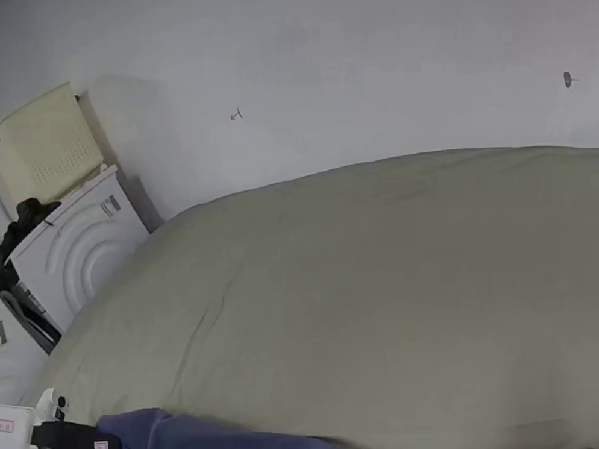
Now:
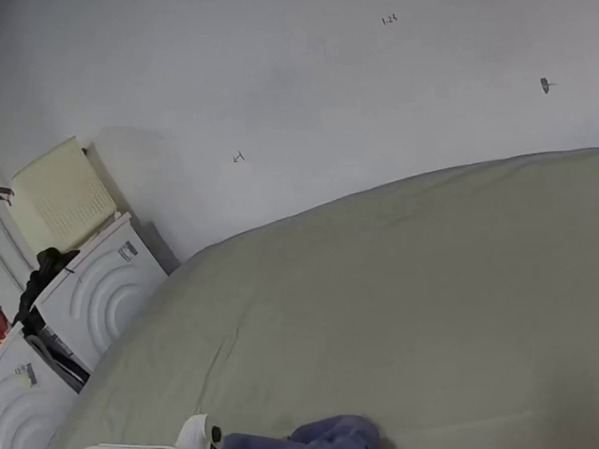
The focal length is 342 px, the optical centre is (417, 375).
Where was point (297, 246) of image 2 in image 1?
[291, 214]
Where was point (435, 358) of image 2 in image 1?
[447, 352]
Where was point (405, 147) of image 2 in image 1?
[413, 123]
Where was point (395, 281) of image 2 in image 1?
[400, 263]
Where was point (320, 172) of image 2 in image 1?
[321, 139]
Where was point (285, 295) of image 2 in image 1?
[278, 265]
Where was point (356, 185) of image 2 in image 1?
[357, 157]
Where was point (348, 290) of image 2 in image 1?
[348, 266]
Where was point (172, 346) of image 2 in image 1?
[149, 310]
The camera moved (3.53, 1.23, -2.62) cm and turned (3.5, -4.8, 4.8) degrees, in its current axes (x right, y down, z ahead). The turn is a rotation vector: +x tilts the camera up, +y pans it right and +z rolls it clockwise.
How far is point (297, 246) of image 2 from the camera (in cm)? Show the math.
Match in image 1: (291, 214)
Lens distortion: too large to triangulate
Depth by eye ≈ 73.4 cm
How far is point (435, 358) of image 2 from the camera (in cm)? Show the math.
Match in image 1: (447, 352)
Lens distortion: small
Without the rotation = (447, 352) rotated by (-3.5, 4.8, -4.8) degrees = (475, 369)
Shift in x = 475 − 435 = 40 px
Pixels from centre = 475 − 417 = 58 px
Depth = (focal length × move right − pixels from centre × move ahead) / shift = (342 × 3.53 − 58 × (-2.62)) / 40 = (1207.26 − (-151.96)) / 40 = 1359.22 / 40 = 34.0 cm
